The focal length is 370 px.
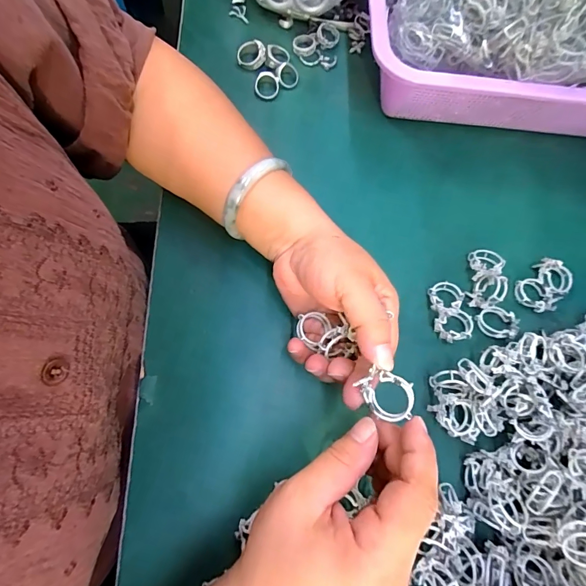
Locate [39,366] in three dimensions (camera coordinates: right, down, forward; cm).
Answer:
(-12.2, 3.5, 18.1)

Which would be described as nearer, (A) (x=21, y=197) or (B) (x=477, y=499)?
(A) (x=21, y=197)

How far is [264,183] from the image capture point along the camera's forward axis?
25.9 centimetres

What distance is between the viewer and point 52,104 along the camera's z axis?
0.214m

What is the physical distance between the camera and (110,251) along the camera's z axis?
0.229 m

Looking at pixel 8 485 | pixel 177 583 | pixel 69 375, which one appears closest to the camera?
pixel 8 485

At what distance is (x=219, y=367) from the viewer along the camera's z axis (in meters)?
0.291

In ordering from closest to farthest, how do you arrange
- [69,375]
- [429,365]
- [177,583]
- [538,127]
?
[69,375]
[177,583]
[429,365]
[538,127]

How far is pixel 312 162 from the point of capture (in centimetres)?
35.8

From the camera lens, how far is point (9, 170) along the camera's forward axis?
0.561 feet

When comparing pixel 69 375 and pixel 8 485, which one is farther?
pixel 69 375

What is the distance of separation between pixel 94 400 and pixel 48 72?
18.2 centimetres

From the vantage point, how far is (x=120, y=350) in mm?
236

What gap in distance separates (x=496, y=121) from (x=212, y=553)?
434 mm

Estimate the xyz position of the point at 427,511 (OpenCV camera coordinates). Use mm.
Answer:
(60, 97, 174)

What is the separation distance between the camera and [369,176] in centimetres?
35.5

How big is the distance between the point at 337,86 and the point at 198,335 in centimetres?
27.3

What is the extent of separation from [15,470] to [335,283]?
0.176 m

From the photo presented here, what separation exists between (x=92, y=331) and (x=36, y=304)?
0.110ft

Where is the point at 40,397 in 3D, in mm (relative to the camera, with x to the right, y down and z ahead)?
(-120, 49, 181)

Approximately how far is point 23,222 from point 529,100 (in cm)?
36.2

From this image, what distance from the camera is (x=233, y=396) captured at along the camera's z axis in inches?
11.33

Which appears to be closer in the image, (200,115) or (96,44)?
(96,44)
